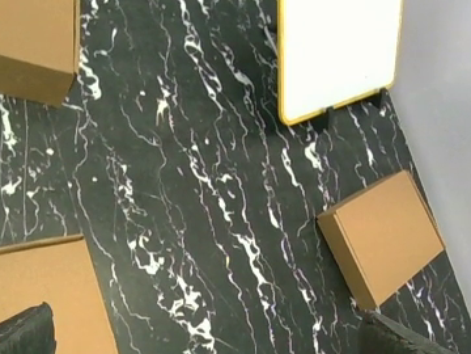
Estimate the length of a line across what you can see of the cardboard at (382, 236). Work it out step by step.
True span ≈ 13.8 cm
Edge pixels: (359, 191), (406, 282)
Apparent span = √((406 − 359)² + (282 − 191)²) = 102 px
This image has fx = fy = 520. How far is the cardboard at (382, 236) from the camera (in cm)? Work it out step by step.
Depth = focal length × true span / apparent span = 520 × 13.8 / 102 = 70.4 cm
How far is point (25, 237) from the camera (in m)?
0.45
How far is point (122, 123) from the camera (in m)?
0.54
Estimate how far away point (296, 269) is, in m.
0.62
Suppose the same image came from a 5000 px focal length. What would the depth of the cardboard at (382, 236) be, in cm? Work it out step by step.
Depth = focal length × true span / apparent span = 5000 × 13.8 / 102 = 676.5 cm
